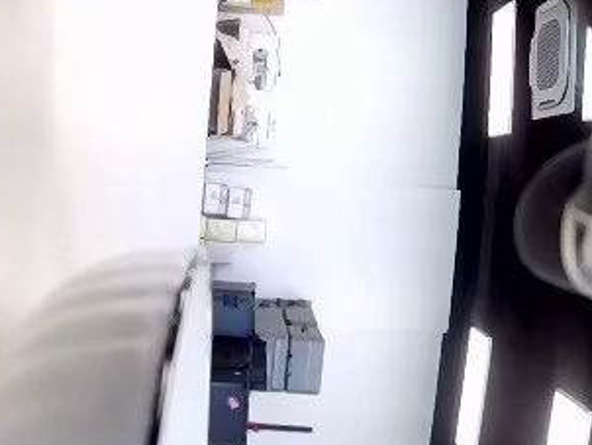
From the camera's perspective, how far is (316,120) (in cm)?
367.8

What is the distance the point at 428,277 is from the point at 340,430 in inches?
35.29

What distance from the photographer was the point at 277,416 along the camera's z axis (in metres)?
4.03

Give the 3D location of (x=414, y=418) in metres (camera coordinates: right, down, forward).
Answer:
(0.598, 0.988, 4.022)

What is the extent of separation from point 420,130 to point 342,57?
0.49m

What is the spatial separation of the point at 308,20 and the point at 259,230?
991 millimetres

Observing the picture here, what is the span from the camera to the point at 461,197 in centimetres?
378.1

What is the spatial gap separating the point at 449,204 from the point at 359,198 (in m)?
0.42

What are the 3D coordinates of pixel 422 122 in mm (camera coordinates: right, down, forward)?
(573, -453, 3679)

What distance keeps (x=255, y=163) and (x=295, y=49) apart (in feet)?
1.80

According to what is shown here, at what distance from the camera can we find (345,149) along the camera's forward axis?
3717mm

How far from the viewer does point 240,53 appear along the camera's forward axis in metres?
3.60

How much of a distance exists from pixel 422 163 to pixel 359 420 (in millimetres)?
1320

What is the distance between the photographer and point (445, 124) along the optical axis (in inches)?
144.67

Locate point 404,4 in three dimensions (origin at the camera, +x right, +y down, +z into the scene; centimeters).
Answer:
(48.9, -97.7, 357.1)

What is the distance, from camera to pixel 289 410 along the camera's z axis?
402.1cm

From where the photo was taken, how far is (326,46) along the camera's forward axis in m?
3.58

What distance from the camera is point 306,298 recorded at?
3.91 meters
